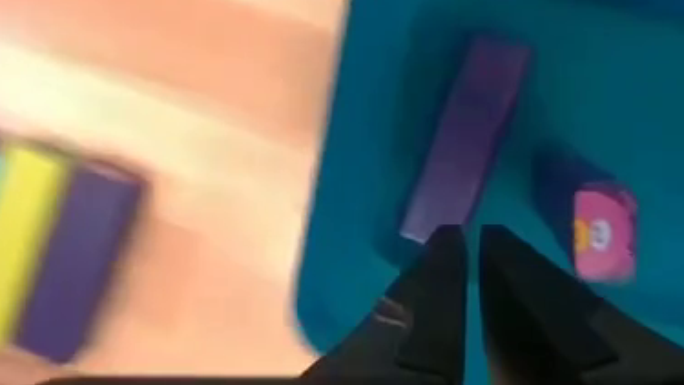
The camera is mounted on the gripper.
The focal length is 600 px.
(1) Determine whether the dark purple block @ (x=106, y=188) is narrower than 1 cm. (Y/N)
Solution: N
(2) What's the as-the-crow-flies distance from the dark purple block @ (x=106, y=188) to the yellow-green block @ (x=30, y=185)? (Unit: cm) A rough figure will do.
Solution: I'd say 3 cm.
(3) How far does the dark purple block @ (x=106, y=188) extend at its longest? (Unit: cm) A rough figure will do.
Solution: Best guess, 8 cm.
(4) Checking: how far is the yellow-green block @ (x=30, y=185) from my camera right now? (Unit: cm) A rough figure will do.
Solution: Somewhere near 21 cm.
